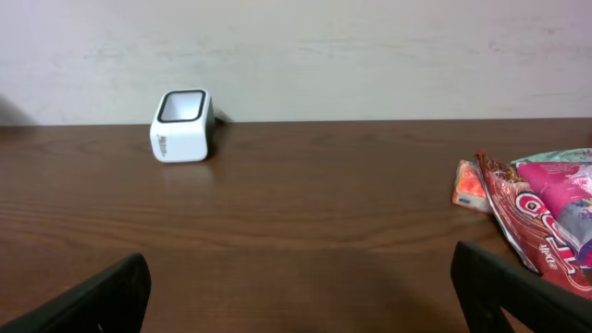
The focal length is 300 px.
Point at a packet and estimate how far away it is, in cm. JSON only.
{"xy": [535, 234], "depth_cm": 29.1}
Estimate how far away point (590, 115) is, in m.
0.57
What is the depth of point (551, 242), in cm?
27.9
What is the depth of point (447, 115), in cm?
59.3
